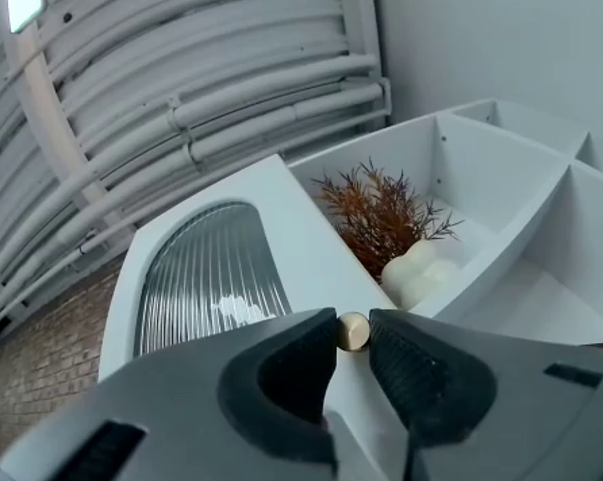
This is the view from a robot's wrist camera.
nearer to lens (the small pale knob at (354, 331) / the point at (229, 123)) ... The small pale knob at (354, 331)
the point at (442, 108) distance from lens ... 28.2 inches
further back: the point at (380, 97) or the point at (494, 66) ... The point at (380, 97)
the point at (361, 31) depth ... 29.9 inches
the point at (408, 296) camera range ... 8.1 inches
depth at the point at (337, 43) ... 36.5 inches
